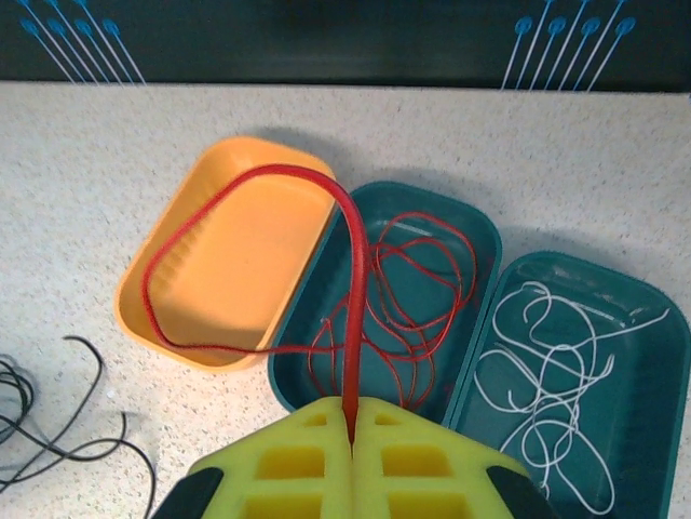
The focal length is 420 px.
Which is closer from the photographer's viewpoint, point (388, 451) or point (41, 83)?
point (388, 451)

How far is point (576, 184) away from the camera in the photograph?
49.1 cm

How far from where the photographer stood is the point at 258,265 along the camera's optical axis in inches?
18.67

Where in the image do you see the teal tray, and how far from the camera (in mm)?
(427,193), 424 mm

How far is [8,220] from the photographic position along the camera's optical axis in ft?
1.719

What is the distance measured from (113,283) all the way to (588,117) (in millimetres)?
609

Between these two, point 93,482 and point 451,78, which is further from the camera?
point 451,78

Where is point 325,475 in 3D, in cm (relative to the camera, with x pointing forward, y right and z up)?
(6.2, -0.3, -3.1)

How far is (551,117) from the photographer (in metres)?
0.530

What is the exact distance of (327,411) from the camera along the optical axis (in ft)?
0.273

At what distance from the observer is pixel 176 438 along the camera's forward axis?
0.412 metres

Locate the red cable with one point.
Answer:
(354, 303)

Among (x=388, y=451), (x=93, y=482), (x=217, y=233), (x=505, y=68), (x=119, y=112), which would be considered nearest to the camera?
(x=388, y=451)

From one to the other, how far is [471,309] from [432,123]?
0.255m

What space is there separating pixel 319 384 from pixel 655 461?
28.8 centimetres

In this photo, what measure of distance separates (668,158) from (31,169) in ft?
2.627

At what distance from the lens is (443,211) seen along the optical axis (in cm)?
43.7

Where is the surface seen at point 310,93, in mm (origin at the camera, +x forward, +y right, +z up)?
(571, -50, 230)

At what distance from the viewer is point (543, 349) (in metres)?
0.417
